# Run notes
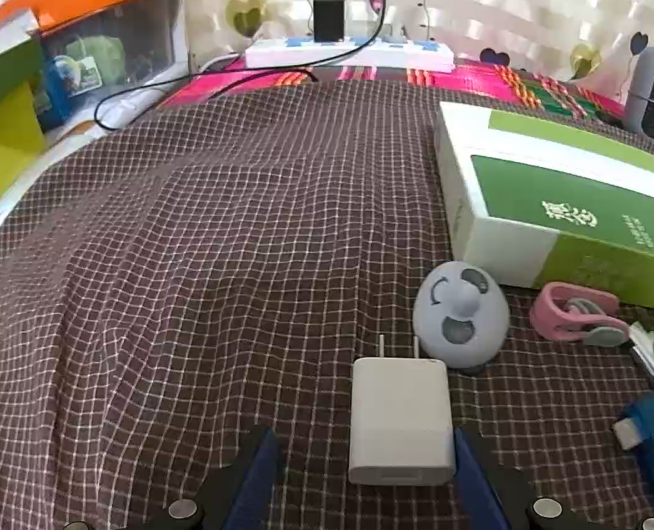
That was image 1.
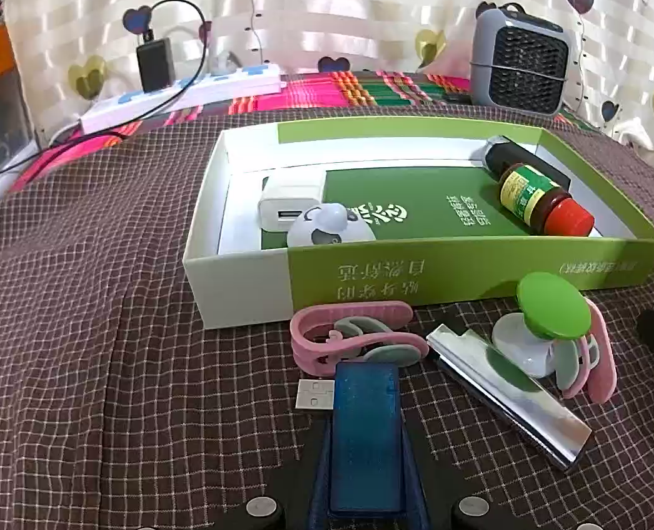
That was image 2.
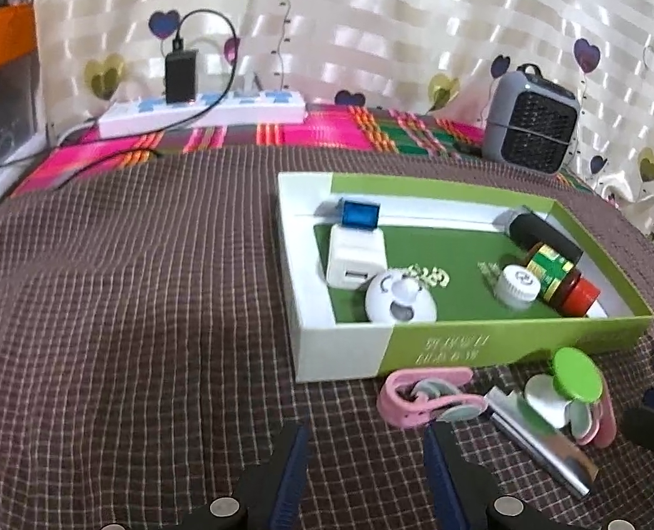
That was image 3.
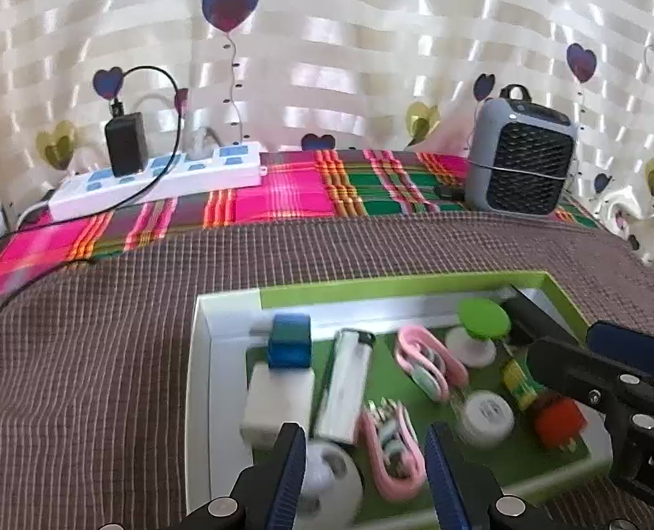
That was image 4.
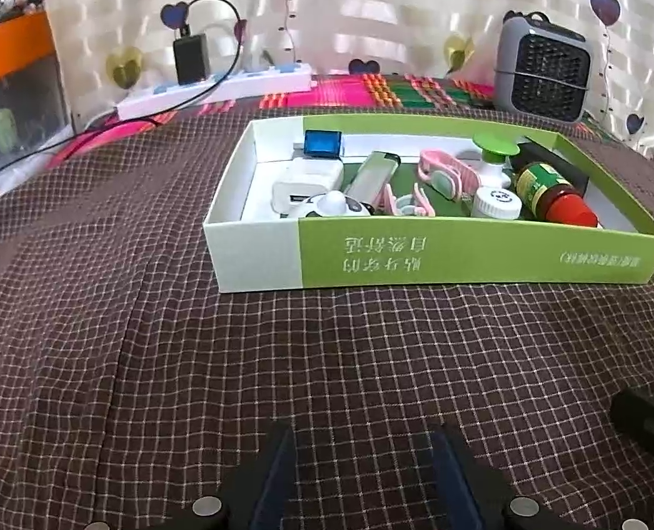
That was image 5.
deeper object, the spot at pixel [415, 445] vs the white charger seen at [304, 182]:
the white charger seen at [304, 182]
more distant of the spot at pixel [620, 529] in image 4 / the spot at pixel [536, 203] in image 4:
the spot at pixel [536, 203] in image 4
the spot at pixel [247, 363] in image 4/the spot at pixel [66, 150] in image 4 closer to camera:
the spot at pixel [247, 363] in image 4
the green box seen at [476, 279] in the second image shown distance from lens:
5.9 inches
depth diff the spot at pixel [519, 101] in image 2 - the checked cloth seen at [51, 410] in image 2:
9.6 inches
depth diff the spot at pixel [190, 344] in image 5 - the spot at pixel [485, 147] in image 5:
-3.0 inches
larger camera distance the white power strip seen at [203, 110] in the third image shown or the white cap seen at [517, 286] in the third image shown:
the white power strip
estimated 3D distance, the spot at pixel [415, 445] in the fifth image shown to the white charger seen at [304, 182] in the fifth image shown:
5.6 inches
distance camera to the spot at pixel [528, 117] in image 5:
14.7 inches
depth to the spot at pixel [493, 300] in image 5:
6.4 inches
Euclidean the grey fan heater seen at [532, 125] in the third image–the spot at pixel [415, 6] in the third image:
9.2 inches
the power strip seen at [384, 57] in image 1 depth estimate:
16.3 inches
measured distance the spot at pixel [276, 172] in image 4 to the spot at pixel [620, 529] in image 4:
17.5 inches
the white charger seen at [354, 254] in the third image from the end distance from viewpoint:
8.3 inches
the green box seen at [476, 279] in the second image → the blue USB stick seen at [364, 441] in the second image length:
3.3 inches
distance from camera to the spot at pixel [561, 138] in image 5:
10.0 inches
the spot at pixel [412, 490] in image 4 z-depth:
5.5 inches
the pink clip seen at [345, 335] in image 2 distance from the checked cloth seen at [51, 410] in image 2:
5.1 inches
